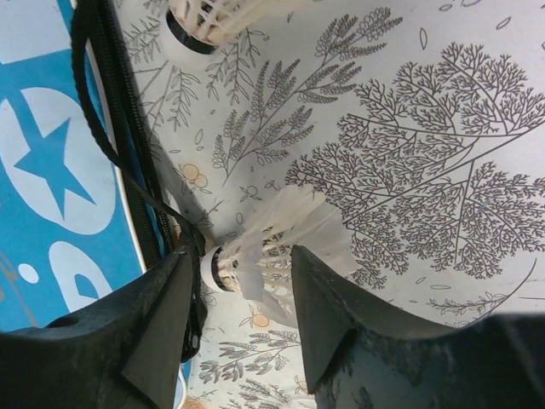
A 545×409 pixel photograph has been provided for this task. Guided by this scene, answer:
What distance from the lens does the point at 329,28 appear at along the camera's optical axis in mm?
153

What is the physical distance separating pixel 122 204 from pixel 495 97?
0.179 metres

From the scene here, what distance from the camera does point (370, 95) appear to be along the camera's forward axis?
6.28 inches

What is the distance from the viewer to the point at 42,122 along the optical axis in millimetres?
199

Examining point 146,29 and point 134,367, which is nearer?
point 134,367

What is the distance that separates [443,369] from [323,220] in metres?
0.143

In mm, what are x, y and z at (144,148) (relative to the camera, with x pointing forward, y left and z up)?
(191, 68, 30)

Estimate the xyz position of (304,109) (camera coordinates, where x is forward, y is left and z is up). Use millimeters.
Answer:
(170, -14, 43)

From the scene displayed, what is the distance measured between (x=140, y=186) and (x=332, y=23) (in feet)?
0.385

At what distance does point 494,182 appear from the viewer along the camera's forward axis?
0.531ft

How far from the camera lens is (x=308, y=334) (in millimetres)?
111

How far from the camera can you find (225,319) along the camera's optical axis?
24.7 centimetres

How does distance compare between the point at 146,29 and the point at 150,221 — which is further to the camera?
the point at 150,221

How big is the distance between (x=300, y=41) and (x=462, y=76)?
65 millimetres

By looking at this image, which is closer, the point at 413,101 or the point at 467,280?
the point at 413,101

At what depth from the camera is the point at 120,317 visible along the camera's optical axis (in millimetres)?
75

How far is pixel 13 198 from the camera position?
24.0 centimetres

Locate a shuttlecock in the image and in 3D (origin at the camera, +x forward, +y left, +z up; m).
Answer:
(287, 223), at (0.176, -0.007, -0.009)
